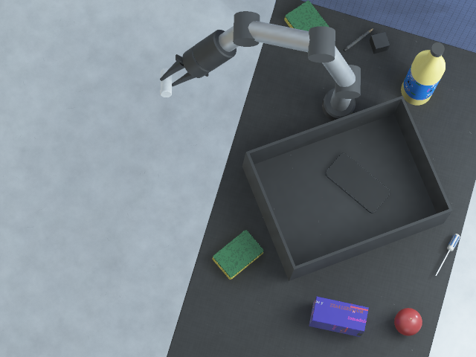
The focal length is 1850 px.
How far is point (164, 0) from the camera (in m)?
5.328
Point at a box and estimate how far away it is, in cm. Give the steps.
Position in the image: (338, 317)
Edge pixels: (311, 311), (365, 322)
Size in pixels = √((365 − 311)² + (322 − 311)²) = 55 px
Actual size ≈ 12.7 cm
Depth = focal length × actual size ÷ size in pixels = 1850 × 12.7 ÷ 55 = 427.2 cm
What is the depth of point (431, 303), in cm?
436.8
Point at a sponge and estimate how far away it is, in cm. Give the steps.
Position in the image: (238, 254)
Edge pixels: (220, 269), (255, 240)
Size in pixels = √((255 − 220)² + (269 − 240)²) = 45 px
Actual size ≈ 10.8 cm
Depth = focal length × actual size ÷ size in pixels = 1850 × 10.8 ÷ 45 = 444.0 cm
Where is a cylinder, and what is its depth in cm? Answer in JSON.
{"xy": [166, 85], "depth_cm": 433.8}
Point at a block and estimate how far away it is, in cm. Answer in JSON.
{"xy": [379, 42], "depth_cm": 449.8}
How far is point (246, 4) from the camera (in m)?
5.342
